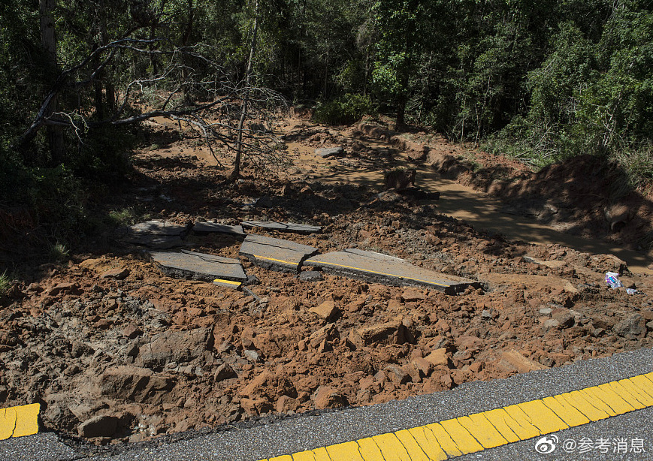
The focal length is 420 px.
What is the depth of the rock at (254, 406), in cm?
271.3
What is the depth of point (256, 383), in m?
2.91
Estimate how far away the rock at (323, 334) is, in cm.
360.9
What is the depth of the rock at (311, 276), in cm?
518.0
